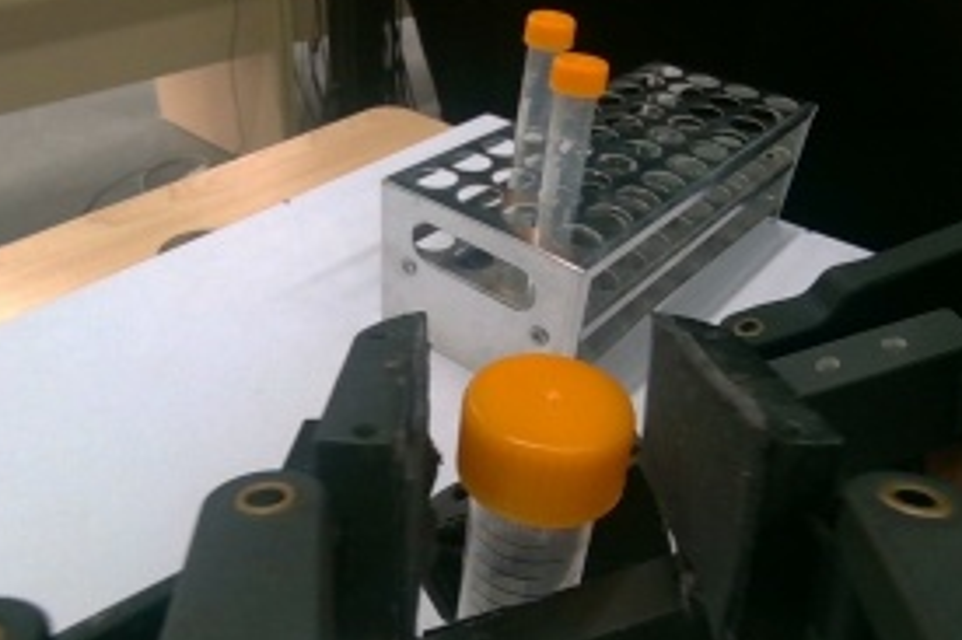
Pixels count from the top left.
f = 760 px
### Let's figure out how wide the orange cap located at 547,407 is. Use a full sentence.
To fit around the orange cap located at 547,407, the fingers should spread 21mm.

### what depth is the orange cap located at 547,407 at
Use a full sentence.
The distance from the camera to the orange cap located at 547,407 comes out to 96mm.

